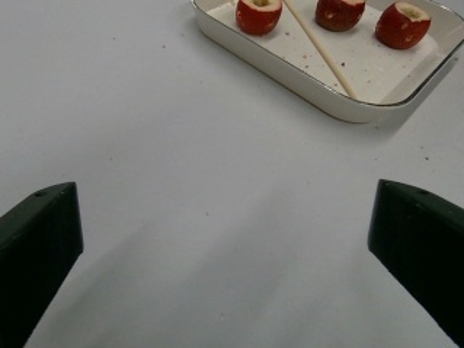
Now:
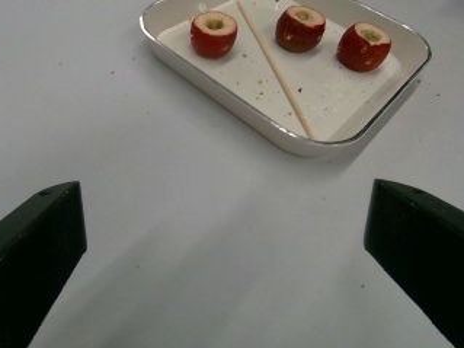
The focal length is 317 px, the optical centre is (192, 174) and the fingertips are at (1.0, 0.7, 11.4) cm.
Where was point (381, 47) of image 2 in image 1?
[422, 23]
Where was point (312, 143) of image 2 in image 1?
[363, 104]
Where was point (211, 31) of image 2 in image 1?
[258, 7]
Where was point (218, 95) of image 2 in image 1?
[268, 65]
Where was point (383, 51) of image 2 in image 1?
[423, 28]
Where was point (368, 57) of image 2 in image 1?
[408, 34]
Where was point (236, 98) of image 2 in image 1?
[286, 63]
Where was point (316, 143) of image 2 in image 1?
[367, 105]
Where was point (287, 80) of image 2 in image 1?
[329, 55]
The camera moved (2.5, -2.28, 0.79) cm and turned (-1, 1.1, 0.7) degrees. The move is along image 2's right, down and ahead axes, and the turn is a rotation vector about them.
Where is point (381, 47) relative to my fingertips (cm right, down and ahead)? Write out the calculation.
Same point in image 1: (422, 23)
Lens distortion: small
Corrected for the turn = (422, 23) rotated by (1, -1.1, -0.7) degrees = (413, 16)
Shift in x = 413 - 381 = 32 px
Pixels from centre = 413 - 192 = 221 px
Depth = (focal length * move right - pixels from centre * move ahead) / shift = (317 * 2.5 - 221 * 0.79) / 32 = (792.5 - 174.59) / 32 = 617.91 / 32 = 19.3 cm
Right of the camera ~ 11.7 cm
Down from the camera ~ -7.9 cm
Offset = (right, down, depth) - fingertips = (11.7, -7.9, 19.3) - (1.0, 0.7, 11.4) = (10.7, -8.6, 7.9) cm
Between the fingers? no
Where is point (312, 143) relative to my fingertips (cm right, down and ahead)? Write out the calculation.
Same point in image 1: (363, 104)
Lens distortion: small
Corrected for the turn = (363, 104) rotated by (1, -1.1, -0.7) degrees = (355, 97)
Shift in y = 97 - 143 = -46 px
Pixels from centre = 97 - 174 = -77 px
Depth = (focal length * move down - pixels from centre * move ahead) / shift = (317 * (-2.28) - (-77) * 0.79) / (-46) = (-722.76 - (-60.83)) / (-46) = -661.93 / (-46) = 14.4 cm
Right of the camera = (x - centre x) * depth / focal length = (312 - 192) * 14.4 / 317 = 5.5 cm
Down from the camera = (y - centre y) * depth / focal length = (143 - 174) * 14.4 / 317 = -1.4 cm
Offset = (right, down, depth) - fingertips = (5.5, -1.4, 14.4) - (1.0, 0.7, 11.4) = (4.5, -2.1, 3.0) cm
Between the fingers? no
